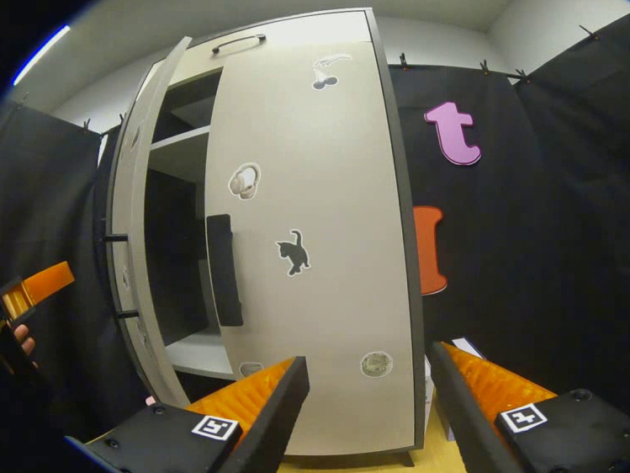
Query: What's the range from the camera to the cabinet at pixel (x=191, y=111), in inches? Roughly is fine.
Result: 21 in
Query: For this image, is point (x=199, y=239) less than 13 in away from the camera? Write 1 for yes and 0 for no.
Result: 0
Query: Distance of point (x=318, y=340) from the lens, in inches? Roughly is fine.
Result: 12 in
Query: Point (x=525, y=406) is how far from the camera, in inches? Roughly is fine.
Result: 2 in
